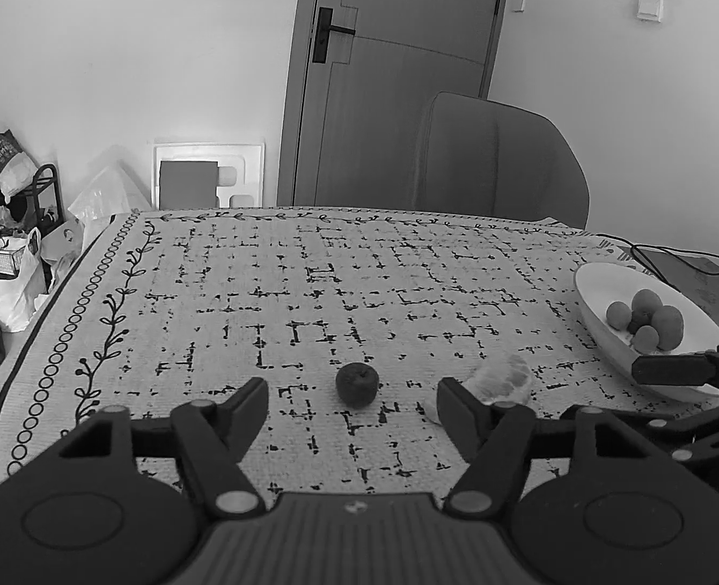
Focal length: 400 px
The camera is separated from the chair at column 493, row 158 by 0.789m.
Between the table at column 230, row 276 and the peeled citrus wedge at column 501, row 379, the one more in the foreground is the peeled citrus wedge.
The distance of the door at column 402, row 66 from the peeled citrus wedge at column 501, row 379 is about 1.578m.
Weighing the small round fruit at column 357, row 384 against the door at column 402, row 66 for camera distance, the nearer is the small round fruit.
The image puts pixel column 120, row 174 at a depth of 1.283m.
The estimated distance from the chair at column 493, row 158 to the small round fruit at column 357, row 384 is 0.731m.
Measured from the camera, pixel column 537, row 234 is 0.509m away.
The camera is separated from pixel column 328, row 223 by 0.428m.
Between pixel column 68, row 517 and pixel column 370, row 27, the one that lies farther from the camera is pixel column 370, row 27.
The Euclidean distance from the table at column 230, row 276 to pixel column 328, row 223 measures 0.149m.
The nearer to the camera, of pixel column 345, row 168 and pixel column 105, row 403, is pixel column 105, row 403.
